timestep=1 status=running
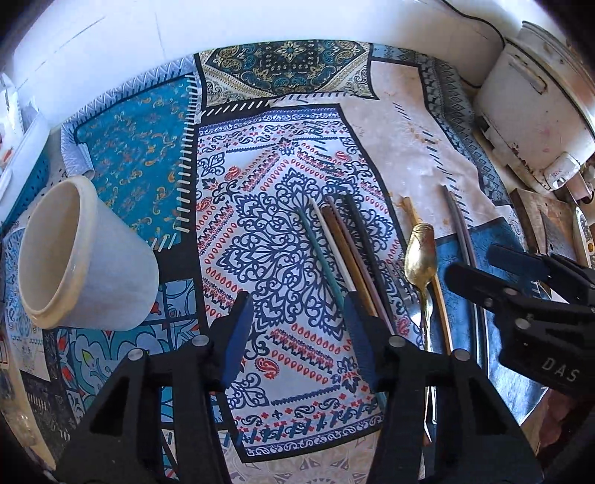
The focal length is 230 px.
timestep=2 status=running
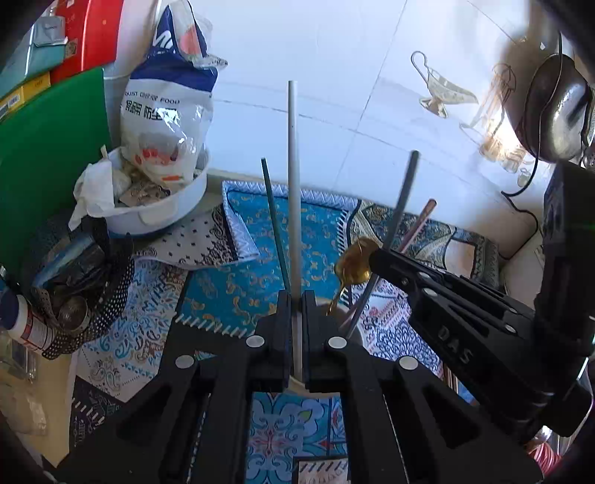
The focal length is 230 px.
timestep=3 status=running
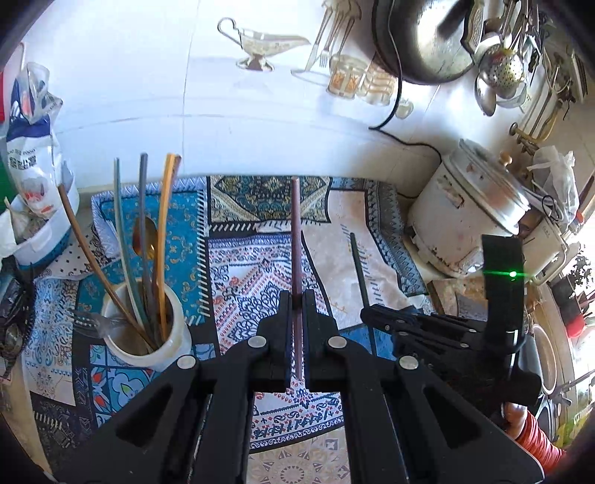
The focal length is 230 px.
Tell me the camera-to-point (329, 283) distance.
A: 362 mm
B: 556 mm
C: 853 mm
A

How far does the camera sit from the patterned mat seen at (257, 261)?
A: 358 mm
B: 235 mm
A

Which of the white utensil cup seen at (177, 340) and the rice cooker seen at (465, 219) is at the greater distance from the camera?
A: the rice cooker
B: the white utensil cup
A

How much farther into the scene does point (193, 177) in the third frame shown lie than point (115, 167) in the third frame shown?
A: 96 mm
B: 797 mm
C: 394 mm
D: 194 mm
D

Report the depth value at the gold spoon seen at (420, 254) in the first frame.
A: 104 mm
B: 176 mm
B

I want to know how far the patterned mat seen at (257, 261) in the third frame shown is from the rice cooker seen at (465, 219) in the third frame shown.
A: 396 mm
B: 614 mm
A

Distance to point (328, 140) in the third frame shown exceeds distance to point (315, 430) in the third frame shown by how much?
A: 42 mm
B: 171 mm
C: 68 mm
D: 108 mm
B

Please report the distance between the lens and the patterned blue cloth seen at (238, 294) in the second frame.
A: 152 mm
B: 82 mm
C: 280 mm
C

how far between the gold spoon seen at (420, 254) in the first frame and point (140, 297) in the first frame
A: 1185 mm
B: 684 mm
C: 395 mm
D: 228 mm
D

